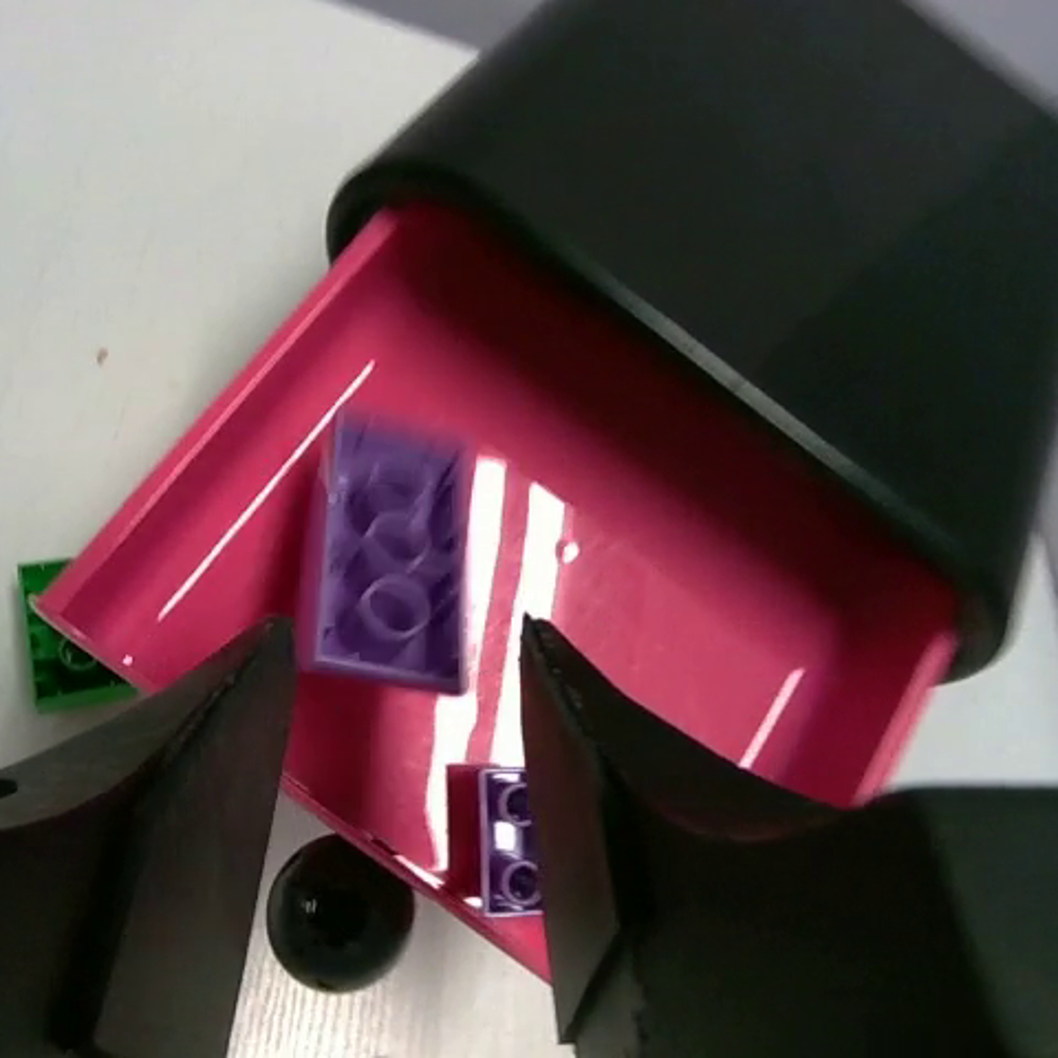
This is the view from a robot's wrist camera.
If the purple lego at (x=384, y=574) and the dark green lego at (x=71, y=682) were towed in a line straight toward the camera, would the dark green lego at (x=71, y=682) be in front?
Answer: no
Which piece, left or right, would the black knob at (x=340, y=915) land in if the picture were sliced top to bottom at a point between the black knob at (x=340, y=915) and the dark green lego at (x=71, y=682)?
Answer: right
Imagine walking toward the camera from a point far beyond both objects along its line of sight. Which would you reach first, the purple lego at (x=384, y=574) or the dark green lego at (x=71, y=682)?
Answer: the dark green lego
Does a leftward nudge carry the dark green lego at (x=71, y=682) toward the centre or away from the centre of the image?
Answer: away from the centre
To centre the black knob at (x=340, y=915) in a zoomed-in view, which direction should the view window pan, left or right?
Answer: left
